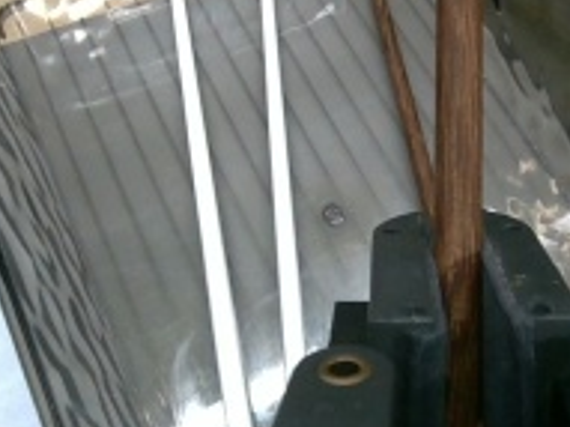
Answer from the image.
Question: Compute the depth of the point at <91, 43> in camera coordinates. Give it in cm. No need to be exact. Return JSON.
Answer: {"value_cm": 24}

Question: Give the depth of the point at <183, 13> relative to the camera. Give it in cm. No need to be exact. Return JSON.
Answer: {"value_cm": 24}

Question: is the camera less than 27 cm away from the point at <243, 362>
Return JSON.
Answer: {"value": true}

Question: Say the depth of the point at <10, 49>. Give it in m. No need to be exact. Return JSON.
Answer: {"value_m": 0.24}

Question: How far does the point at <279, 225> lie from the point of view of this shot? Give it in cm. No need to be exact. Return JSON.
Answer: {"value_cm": 20}

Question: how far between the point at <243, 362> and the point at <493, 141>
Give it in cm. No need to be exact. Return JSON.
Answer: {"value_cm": 11}

